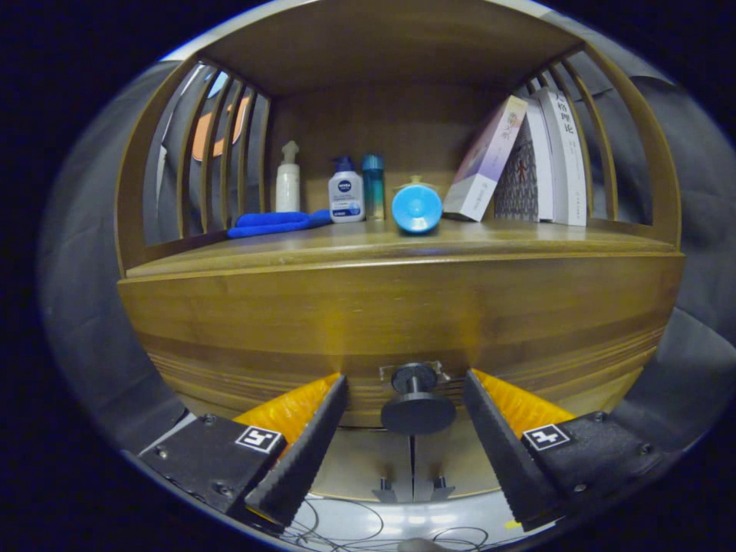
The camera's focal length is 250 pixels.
camera depth of the point at x=376, y=338 - 0.13 meters
camera depth of the point at x=274, y=349 - 0.14 meters
straight-line distance the point at x=435, y=127 to the point at x=278, y=311 - 0.49 meters
the point at x=287, y=151 distance from viewpoint - 0.41 meters
the point at x=435, y=127 distance from viewpoint - 0.40 meters
the point at x=543, y=180 z distance from camera - 0.24 meters
depth excess of the point at x=278, y=311 over the point at x=521, y=284 - 0.02 meters
